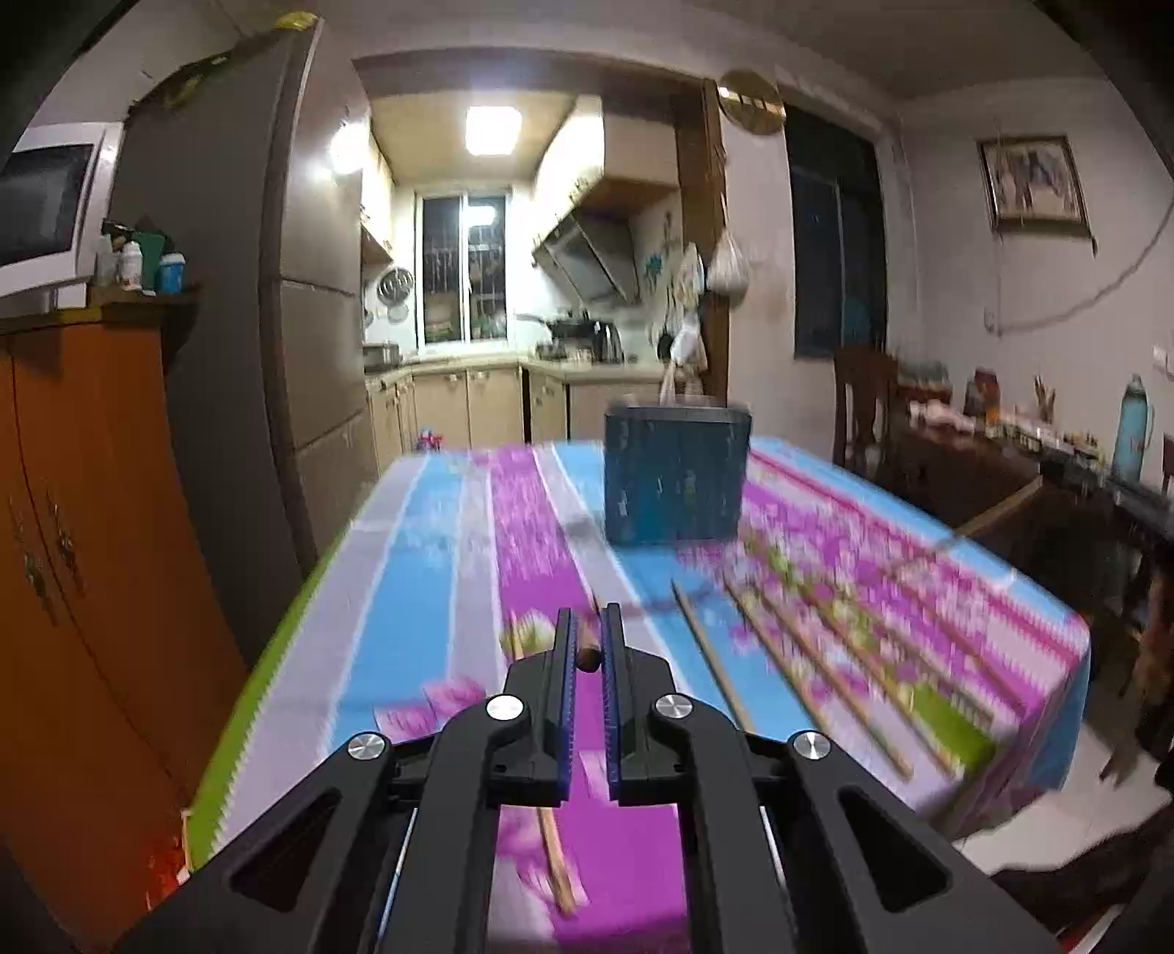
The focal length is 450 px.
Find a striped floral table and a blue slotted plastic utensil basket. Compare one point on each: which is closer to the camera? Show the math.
Striped floral table: pixel (441, 588), depth ≈ 39.3 cm
Blue slotted plastic utensil basket: pixel (677, 478), depth ≈ 43.8 cm
Depths: 39.3 < 43.8
Closer to the camera: striped floral table
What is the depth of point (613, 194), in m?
1.817
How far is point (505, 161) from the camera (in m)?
2.632
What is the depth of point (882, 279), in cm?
189.9
